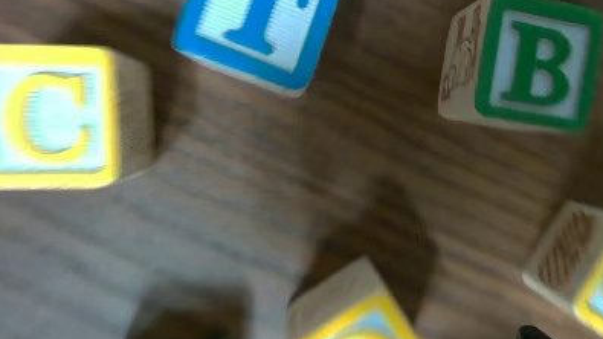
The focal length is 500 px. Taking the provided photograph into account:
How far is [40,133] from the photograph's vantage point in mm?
112

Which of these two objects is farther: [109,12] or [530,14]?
[109,12]

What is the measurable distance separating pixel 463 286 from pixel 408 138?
0.05 m

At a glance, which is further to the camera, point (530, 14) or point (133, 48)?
point (133, 48)

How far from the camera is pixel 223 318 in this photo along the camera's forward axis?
5.83 inches

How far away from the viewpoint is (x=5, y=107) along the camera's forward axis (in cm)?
11.2

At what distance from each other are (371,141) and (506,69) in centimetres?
4.5

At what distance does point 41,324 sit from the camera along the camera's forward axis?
14.7 centimetres

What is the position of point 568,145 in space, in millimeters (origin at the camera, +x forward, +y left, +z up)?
(146, -84, 8)

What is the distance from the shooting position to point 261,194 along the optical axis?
145 millimetres

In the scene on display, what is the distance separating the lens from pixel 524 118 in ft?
0.38

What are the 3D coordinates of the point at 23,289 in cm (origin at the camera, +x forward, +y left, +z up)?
(14.6, 7.5, -3.3)

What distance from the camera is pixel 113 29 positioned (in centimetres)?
14.0

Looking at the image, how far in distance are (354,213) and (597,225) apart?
6.8 cm

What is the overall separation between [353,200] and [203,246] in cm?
4.5

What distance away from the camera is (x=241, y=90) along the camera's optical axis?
0.14m

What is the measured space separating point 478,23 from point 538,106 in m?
0.03

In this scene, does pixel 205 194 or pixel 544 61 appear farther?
pixel 205 194

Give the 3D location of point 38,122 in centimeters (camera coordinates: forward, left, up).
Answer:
(11.2, 5.4, 1.0)

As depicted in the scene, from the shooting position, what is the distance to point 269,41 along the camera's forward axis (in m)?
0.11
